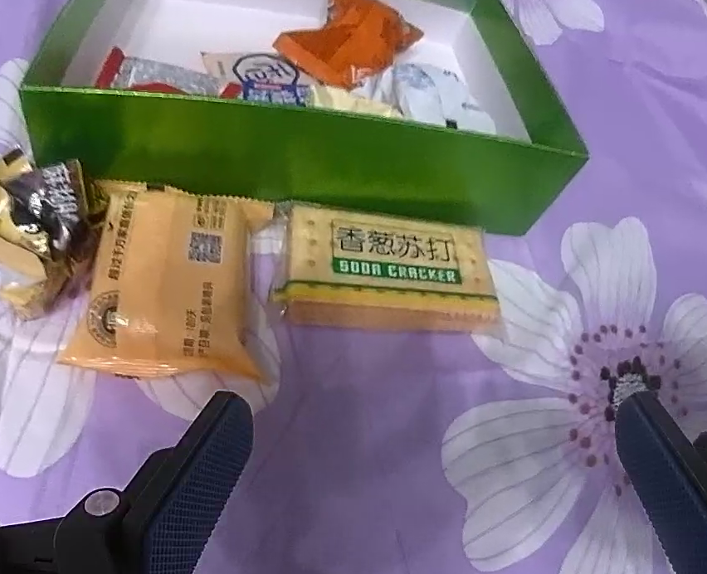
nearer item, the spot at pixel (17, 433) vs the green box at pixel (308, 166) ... the spot at pixel (17, 433)
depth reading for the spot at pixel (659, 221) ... 338 millimetres
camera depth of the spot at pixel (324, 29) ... 276 millimetres
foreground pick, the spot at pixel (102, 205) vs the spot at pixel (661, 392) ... the spot at pixel (102, 205)
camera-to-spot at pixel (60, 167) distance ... 168 millimetres
